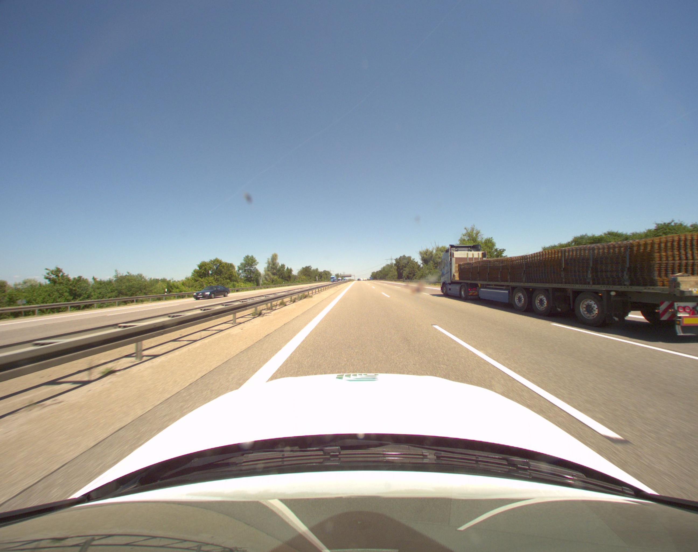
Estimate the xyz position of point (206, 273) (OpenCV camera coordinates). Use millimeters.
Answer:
(-28247, -122, 49918)

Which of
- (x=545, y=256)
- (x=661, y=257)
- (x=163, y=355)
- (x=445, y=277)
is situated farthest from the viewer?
(x=445, y=277)

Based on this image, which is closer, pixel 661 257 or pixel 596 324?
pixel 661 257

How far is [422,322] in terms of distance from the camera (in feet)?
28.4

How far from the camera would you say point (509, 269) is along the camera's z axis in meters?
12.1

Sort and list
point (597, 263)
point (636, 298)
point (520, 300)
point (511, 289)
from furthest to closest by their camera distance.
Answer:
point (511, 289), point (520, 300), point (597, 263), point (636, 298)

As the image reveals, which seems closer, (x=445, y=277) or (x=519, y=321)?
(x=519, y=321)

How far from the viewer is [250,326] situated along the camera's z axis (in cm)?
846

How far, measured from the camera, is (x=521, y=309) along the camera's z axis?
38.4 feet

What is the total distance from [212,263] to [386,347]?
177 feet

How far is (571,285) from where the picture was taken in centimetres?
842

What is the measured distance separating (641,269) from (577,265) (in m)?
1.81

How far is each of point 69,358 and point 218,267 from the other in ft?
173

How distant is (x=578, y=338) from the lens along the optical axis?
6.27 meters

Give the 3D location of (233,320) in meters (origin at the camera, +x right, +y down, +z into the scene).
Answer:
(-4.26, 1.60, 9.23)

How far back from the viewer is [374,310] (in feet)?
39.7

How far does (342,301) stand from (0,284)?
2630 centimetres

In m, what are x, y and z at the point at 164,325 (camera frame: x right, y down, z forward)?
(-3.97, 1.06, 5.48)

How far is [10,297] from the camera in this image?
731 inches

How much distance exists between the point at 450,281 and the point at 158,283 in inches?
1438

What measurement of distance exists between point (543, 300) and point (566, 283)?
3.94ft

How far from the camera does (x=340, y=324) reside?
8457mm
